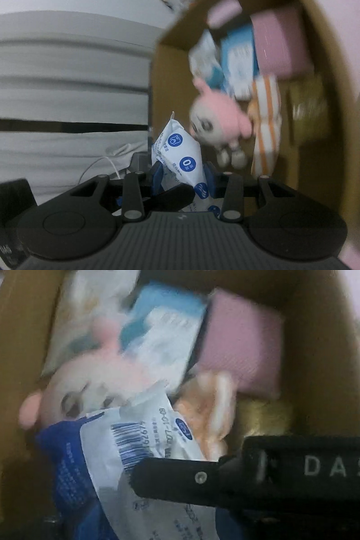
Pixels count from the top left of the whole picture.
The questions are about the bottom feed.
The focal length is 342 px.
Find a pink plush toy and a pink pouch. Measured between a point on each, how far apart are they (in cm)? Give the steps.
Pink plush toy: at (80, 393), depth ≈ 24.3 cm
Pink pouch: at (241, 343), depth ≈ 32.6 cm
Difference across the image ≈ 15.1 cm
Depth difference = 32.6 - 24.3 = 8.3 cm
Straight-line distance = √(difference across the image² + depth difference²) = √(15.1² + 8.3²) = 17.2 cm
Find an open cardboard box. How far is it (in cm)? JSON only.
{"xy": [3, 352], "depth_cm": 22.6}
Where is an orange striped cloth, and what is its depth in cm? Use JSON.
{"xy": [209, 407], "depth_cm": 28.1}
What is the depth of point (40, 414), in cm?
26.6
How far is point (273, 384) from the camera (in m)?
0.321
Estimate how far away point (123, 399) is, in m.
0.246
